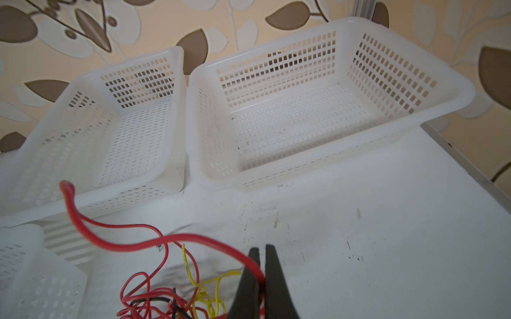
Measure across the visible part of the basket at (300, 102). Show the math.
Actual span ≈ 35.2 cm
Edge pixels: (186, 142), (434, 56)
Apparent span = √((434 - 186)² + (142 - 56)²) = 262 px
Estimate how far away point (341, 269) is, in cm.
22.0
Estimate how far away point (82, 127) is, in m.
0.379
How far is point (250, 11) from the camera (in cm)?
40.8
